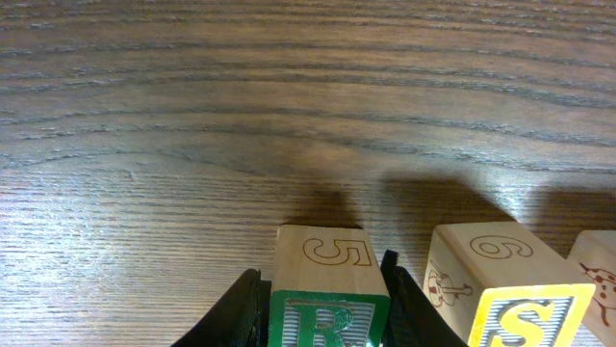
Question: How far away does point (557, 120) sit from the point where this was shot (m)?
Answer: Approx. 0.094 metres

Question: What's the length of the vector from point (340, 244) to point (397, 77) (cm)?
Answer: Approx. 5.1 centimetres

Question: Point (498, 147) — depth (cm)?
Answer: Approx. 9.7 centimetres

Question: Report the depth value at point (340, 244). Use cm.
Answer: Approx. 9.5 centimetres

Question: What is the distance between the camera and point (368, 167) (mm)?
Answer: Approx. 98 millimetres

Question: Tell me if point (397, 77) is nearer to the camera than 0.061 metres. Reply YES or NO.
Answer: NO

